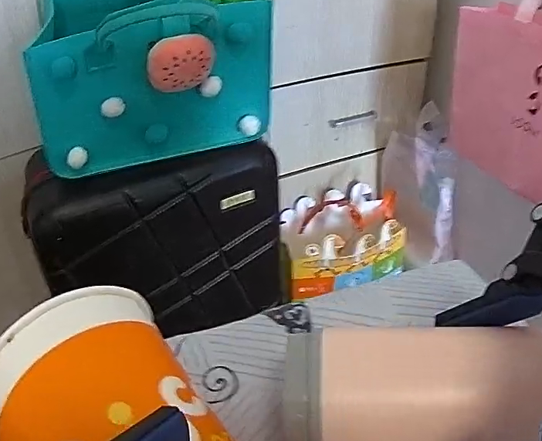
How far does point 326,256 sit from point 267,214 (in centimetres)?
33.1

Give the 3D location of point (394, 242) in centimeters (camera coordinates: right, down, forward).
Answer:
(24.9, 4.4, 115.0)

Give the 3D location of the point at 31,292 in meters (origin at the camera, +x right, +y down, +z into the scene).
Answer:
(-0.422, 0.114, 0.945)

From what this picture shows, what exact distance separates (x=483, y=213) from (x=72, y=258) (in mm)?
698

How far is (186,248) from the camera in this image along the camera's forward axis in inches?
30.41

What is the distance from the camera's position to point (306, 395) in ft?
0.66

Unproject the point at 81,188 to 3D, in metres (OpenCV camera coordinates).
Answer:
(-0.240, -0.043, 0.704)

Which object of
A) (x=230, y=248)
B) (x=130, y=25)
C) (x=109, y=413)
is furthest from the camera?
(x=230, y=248)

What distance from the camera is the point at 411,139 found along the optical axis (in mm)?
1048

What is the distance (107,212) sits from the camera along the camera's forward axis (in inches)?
27.65

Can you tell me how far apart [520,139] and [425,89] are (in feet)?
1.12

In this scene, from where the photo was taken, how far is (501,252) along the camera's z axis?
3.197 ft

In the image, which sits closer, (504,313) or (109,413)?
(109,413)

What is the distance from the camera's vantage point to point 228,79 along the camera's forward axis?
689mm

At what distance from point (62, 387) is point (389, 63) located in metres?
0.96

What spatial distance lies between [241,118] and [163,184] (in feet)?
0.42

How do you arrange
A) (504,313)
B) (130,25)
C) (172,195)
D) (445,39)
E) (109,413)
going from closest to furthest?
(109,413) → (504,313) → (130,25) → (172,195) → (445,39)

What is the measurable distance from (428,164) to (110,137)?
24.35 inches

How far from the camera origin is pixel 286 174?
1.07 m

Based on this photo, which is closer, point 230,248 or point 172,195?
point 172,195

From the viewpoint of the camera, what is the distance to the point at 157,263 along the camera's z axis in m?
0.76

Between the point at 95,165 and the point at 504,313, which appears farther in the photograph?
the point at 95,165

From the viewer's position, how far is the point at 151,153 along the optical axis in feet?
2.35
